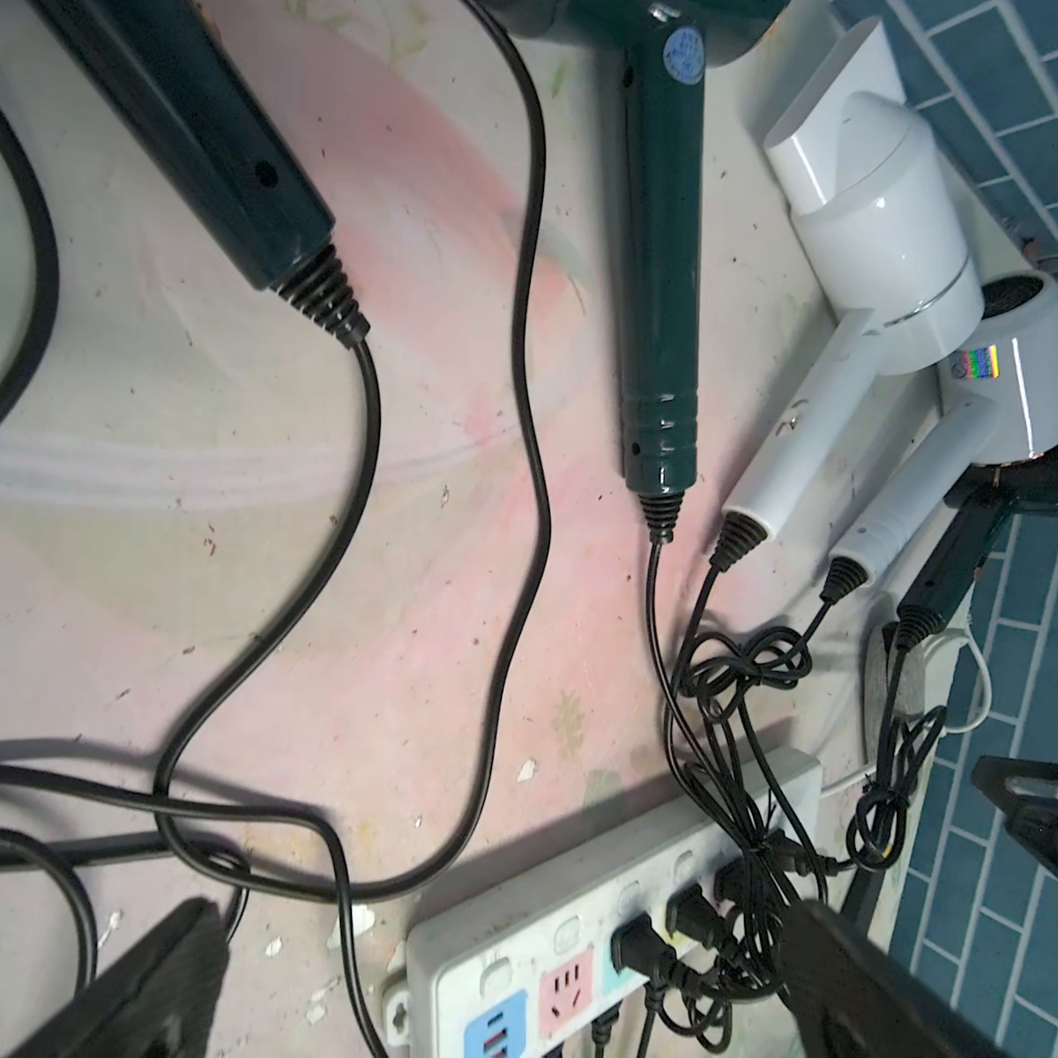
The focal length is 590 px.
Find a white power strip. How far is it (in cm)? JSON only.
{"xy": [511, 972], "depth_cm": 26.2}
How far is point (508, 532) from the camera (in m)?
0.262
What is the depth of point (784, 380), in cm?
35.4
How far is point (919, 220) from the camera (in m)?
0.296
